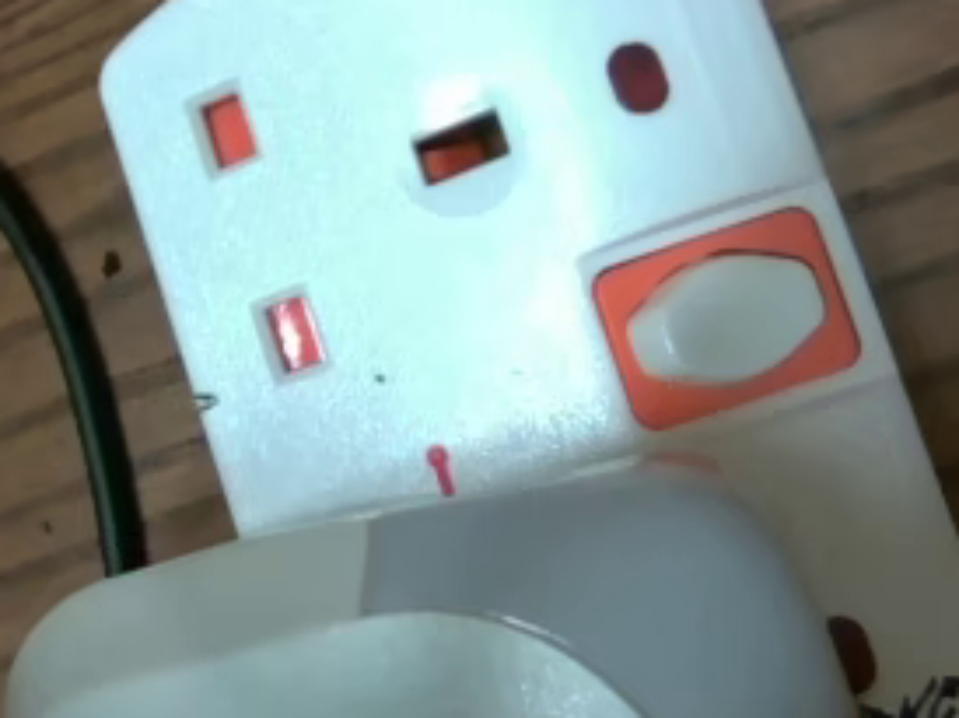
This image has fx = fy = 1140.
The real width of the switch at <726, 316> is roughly 1cm.
